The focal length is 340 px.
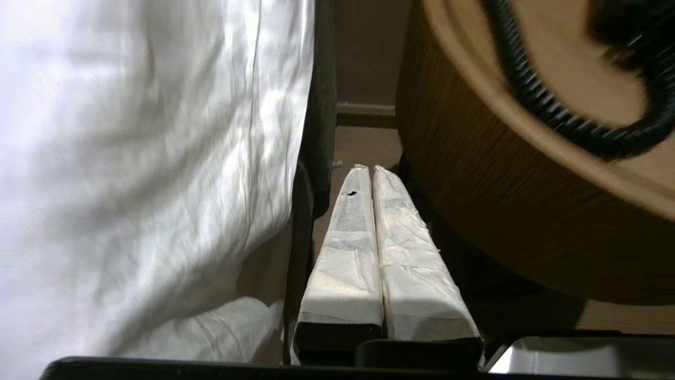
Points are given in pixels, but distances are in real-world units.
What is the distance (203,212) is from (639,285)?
11.85 inches

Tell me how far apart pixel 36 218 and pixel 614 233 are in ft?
0.941

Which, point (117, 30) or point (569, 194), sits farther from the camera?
point (569, 194)

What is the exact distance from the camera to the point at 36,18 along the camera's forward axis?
13.1 cm

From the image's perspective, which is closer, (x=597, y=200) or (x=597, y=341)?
(x=597, y=200)

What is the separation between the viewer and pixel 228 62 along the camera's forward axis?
20.0 centimetres

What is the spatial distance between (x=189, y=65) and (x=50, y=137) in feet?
0.249

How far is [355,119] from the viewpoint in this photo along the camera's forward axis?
2.699ft

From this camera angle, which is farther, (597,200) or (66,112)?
(597,200)

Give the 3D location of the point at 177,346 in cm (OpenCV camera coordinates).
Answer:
(-8.1, 7.5, 16.7)

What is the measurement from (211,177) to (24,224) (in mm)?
82

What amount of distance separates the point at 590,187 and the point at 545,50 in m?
0.098

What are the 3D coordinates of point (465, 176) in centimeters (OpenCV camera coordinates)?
(9.6, -1.4, 26.7)

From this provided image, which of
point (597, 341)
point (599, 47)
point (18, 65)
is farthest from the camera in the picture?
point (597, 341)

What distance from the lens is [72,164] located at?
0.133 metres

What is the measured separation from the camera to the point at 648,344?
0.455 metres

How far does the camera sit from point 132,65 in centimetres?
15.1

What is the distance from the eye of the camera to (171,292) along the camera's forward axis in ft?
0.524

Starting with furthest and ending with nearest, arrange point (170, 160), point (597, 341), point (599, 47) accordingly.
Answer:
point (597, 341), point (599, 47), point (170, 160)

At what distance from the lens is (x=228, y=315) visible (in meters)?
0.216

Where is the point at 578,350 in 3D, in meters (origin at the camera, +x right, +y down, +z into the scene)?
(0.328, 0.216, 0.475)

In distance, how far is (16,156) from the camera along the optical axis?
124mm

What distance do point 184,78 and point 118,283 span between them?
0.347 ft
